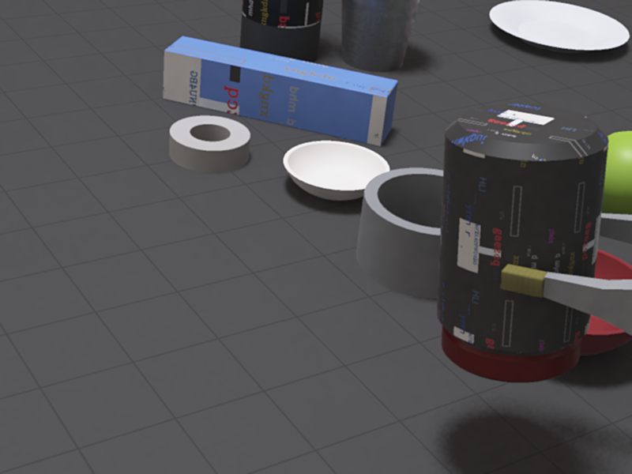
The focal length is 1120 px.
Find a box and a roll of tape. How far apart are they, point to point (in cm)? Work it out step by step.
Box: at (280, 90), depth: about 92.8 cm
Roll of tape: at (209, 144), depth: about 85.6 cm
Difference in the image plane: about 7.2 cm
Depth difference = 92.8 - 85.6 = 7.2 cm
Distance = sqrt(difference in the image plane^2 + depth difference^2) = sqrt(7.2^2 + 7.2^2) = 10.2 cm
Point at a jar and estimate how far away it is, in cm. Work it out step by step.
Location: (521, 218)
Opposite edges: (504, 381), (529, 104)
Span in the image = sqrt((529 - 504)^2 + (381 - 104)^2) = 278 px
Actual span: about 13.7 cm
Distance = focal length * actual span / span in the image = 1120 * 13.7 / 278 = 55.2 cm
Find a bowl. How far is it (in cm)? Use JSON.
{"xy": [333, 168], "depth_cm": 87.2}
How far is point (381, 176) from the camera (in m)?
0.77
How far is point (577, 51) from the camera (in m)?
1.16
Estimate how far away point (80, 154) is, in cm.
86.3
